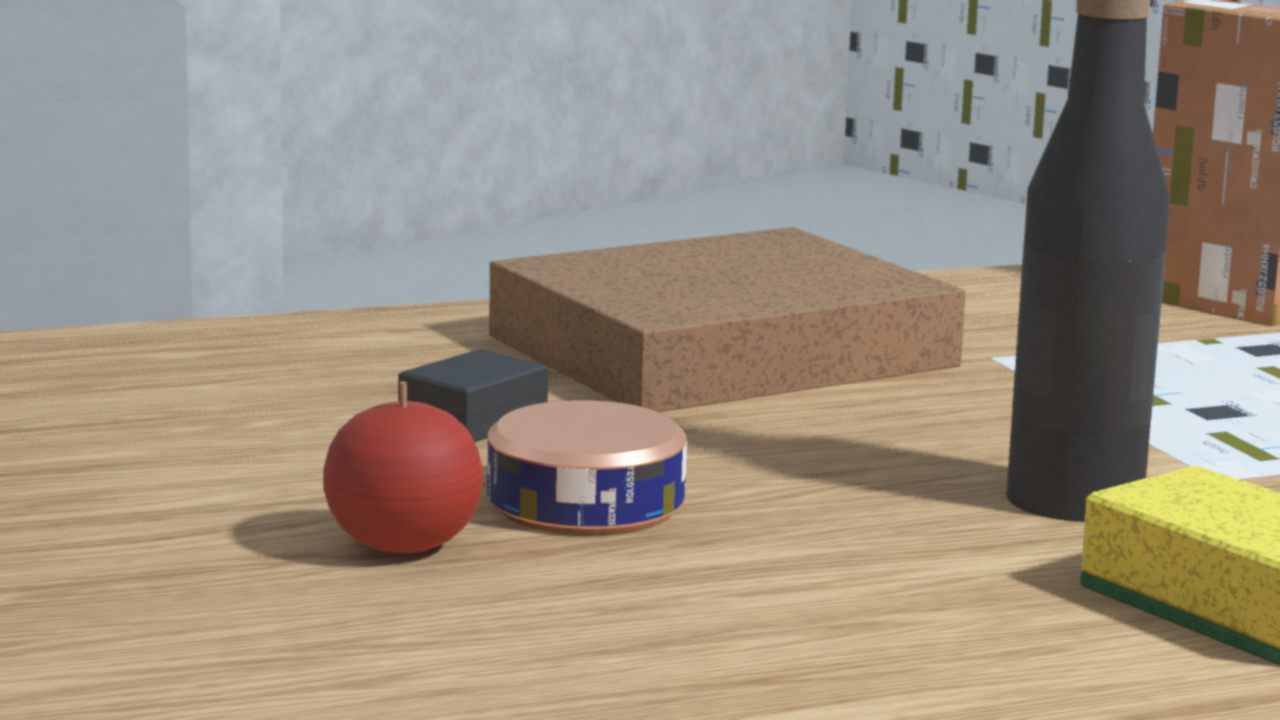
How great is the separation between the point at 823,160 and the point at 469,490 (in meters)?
4.66

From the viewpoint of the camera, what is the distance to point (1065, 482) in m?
1.09

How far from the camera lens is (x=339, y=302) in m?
4.41

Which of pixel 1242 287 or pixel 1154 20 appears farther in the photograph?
pixel 1154 20

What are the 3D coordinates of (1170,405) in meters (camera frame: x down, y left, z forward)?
(0.023, -0.263, 1.266)

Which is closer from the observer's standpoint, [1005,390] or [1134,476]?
[1134,476]

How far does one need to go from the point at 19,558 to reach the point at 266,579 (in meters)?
0.10

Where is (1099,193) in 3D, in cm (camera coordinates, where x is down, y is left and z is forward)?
(-6.9, -19.0, 105.7)

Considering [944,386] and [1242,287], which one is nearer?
[944,386]

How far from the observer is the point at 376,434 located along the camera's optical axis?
1.01m

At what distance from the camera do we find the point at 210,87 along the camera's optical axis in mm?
3768

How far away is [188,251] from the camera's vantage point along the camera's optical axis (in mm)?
3659

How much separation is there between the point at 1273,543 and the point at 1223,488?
0.06 meters

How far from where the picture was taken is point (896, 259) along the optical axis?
4822mm

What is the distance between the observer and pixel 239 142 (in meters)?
3.81

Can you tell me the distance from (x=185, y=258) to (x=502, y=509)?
2.66 m

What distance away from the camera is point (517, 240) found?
16.037ft
